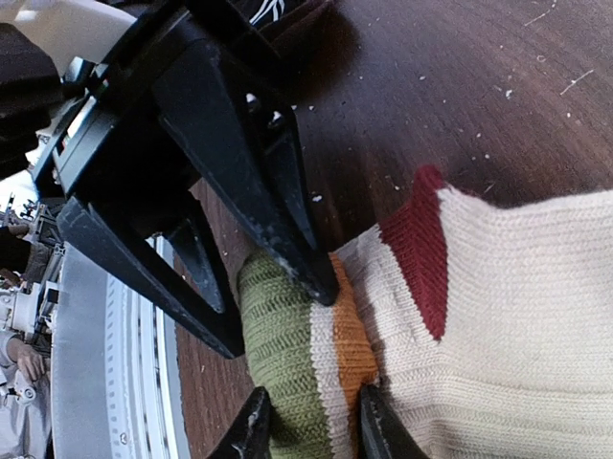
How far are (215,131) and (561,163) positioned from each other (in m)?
0.10

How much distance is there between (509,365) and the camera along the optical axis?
65 mm

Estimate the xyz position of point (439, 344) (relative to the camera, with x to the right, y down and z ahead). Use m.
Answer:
(0.035, 0.032, 0.081)

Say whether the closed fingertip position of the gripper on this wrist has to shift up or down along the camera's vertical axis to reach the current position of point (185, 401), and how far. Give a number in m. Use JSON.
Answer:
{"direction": "down", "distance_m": 0.046}

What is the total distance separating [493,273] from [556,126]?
0.06 metres

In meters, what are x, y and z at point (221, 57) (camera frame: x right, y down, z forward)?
(-0.023, -0.044, 0.075)

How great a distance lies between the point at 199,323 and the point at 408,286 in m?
0.06

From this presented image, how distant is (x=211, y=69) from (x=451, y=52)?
10.1cm

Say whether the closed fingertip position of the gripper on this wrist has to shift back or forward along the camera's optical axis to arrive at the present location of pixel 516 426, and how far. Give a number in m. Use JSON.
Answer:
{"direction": "back", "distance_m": 0.032}

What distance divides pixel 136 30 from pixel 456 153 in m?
0.11

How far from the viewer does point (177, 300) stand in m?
0.09

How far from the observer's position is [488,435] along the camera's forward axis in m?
0.06

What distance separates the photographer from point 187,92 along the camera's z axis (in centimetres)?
7.4

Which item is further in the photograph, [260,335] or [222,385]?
[222,385]

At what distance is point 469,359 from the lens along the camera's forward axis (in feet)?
0.24

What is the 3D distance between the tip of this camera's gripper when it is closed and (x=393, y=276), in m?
0.05

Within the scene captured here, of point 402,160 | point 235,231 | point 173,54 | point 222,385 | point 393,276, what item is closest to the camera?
point 173,54

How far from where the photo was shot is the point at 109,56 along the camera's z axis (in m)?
0.07

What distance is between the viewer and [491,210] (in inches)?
2.72

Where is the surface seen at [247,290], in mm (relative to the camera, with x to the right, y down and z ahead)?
(-20, 20, 101)

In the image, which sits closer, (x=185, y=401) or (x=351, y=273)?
(x=351, y=273)

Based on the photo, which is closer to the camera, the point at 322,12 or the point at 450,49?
the point at 450,49

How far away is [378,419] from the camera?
0.07 meters

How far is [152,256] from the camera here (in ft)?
0.30

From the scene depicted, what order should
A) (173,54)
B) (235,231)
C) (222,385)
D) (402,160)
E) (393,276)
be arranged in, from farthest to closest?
(235,231), (222,385), (402,160), (393,276), (173,54)

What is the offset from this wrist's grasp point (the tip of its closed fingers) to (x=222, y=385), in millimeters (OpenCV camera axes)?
(-45, 24, 53)

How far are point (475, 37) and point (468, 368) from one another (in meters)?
0.13
